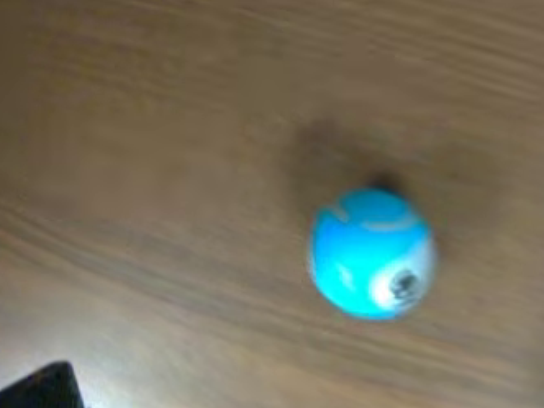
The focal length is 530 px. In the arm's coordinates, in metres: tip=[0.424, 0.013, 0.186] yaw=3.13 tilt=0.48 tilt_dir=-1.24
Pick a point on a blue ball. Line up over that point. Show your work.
Blue ball: pixel (372, 251)
Where the gripper would land: (397, 275)
Offset right in the picture ≈ -0.011 m
Offset up in the picture ≈ 0.011 m
Picture right, in the arm's axes = (cos(yaw), sin(yaw)) = (cos(3.13), sin(3.13)) = (-1.000, 0.012)
Picture up, in the arm's axes = (-sin(yaw), cos(yaw)) = (-0.012, -1.000)
Move = offset right × picture right + offset up × picture up = -0.011 × (-1.000, 0.012) + 0.011 × (-0.012, -1.000) = (0.011, -0.011) m
New position = tip + move = (0.424, 0.013) + (0.011, -0.011) = (0.435, 0.002) m
Length of the move = √(0.011² + (-0.011)²) = 0.016 m
Lined up before moving (within 0.02 m)? 0.016 < 0.02, so yes
